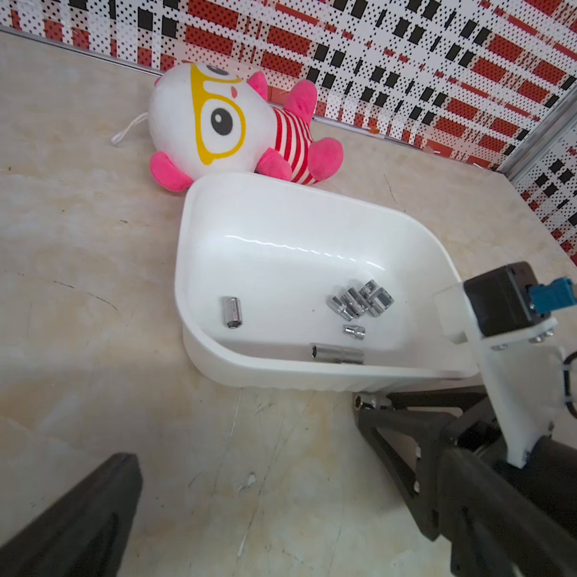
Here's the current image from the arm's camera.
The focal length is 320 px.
**How far forward, along the gripper's axis, is the shiny steel socket at (336,353) from the tips of the jaws?**
about 16.2 cm

**What offset, measured in the gripper's frame, separates the fingertips from the plush doll at (218,129)?**
left by 6.3 cm, then up by 7.4 cm, then forward by 25.6 cm

**Would lining up on the shiny steel socket at (336,353) mean heading right? True or false?**
true

